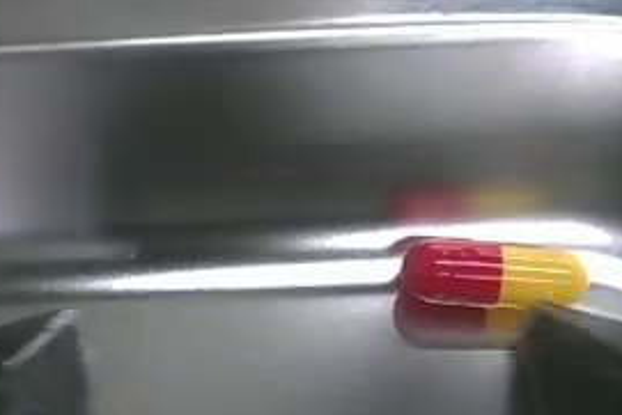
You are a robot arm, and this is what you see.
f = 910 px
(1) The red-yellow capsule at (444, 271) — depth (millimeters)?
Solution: 106
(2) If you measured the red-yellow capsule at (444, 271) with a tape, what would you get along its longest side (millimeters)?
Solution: 21
